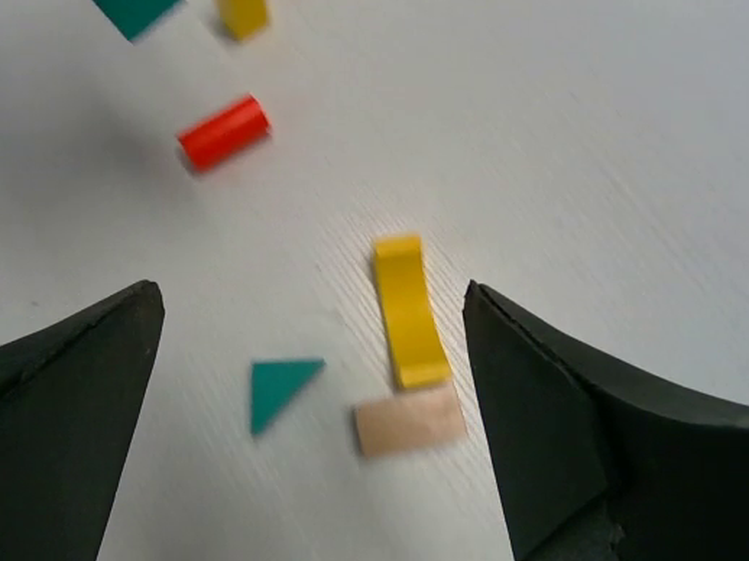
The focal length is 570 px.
<question>Would a rightward swipe starting at the yellow block near (420,363), as seen by the camera, head toward the red block near (237,125)? Format: JSON</question>
<answer>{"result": "no"}</answer>
<question>Shove the yellow block near (420,363) toward the red block near (237,125): does it go right or left in this picture? Format: JSON</question>
<answer>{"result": "left"}</answer>
<question>Does a band rising from the image's bottom edge touch the red block near (237,125) before it touches the yellow block near (420,363)? Format: JSON</question>
<answer>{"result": "no"}</answer>
<question>A scan reads the image's pixels row by row starting from the top. Which does it reach first, the yellow block near (420,363) or the red block near (237,125)? Format: JSON</question>
<answer>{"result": "the red block"}</answer>
